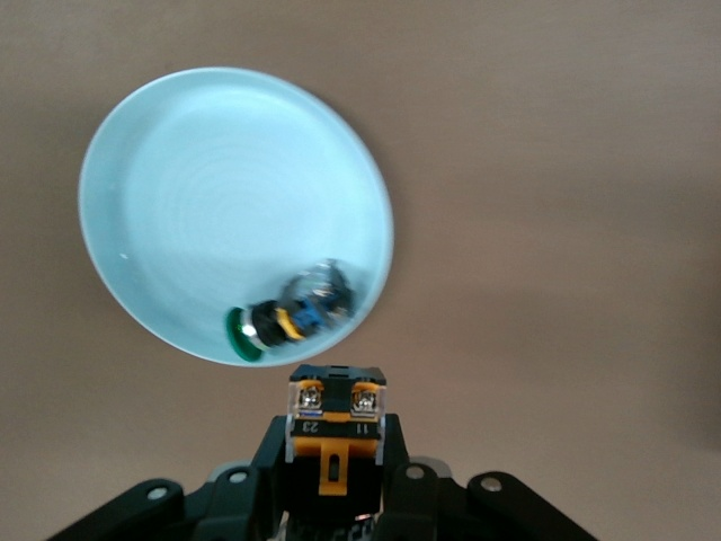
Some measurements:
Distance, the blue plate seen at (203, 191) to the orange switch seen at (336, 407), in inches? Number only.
7.3

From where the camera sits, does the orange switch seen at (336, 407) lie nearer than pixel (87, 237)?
Yes

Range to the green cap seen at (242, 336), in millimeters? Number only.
276

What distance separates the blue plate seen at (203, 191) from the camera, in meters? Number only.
0.268

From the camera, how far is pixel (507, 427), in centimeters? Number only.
33.5

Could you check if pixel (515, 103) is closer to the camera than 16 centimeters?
No

